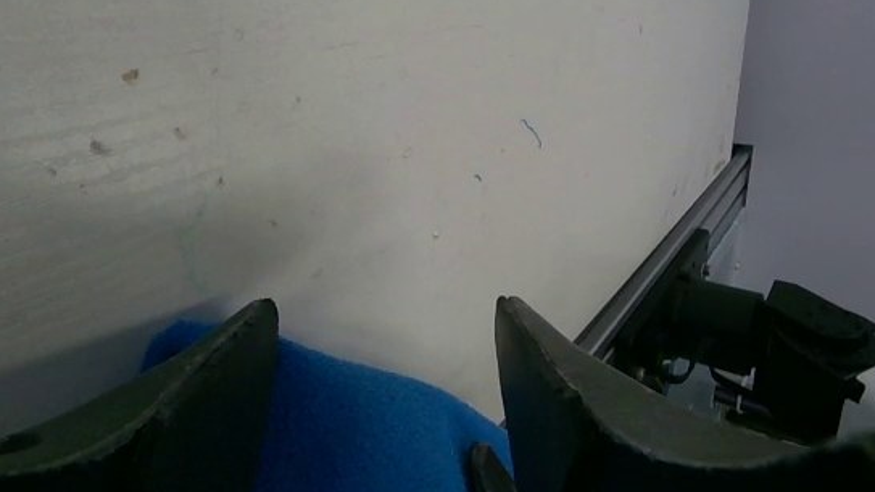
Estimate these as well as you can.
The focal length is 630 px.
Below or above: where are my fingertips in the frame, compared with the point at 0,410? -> Above
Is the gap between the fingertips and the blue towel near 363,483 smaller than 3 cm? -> No
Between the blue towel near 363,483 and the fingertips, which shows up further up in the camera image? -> The fingertips
